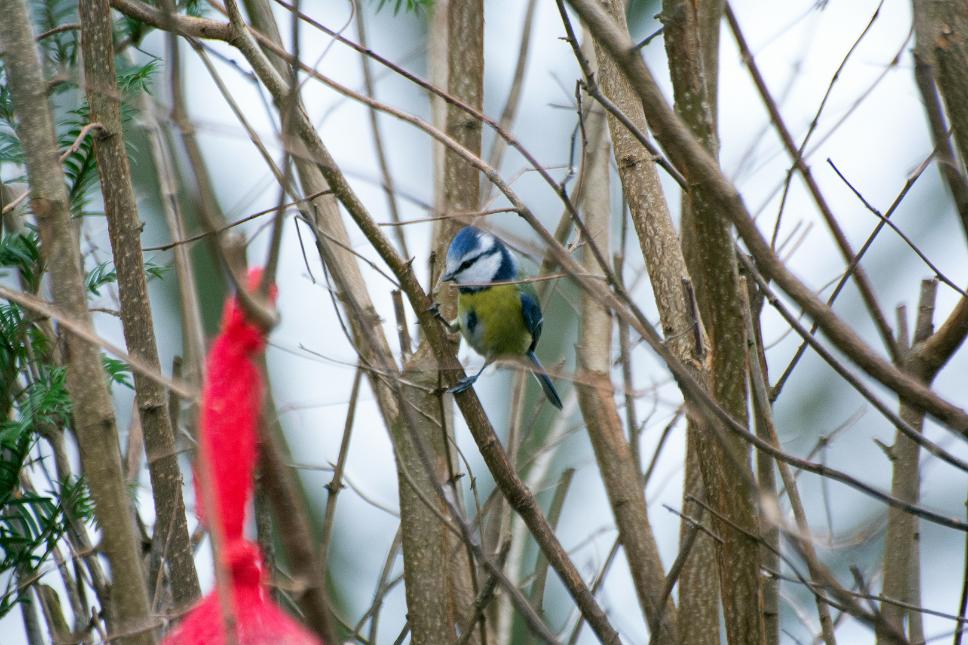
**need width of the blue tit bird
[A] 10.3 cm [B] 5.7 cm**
B

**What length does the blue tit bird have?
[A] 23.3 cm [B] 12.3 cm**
B

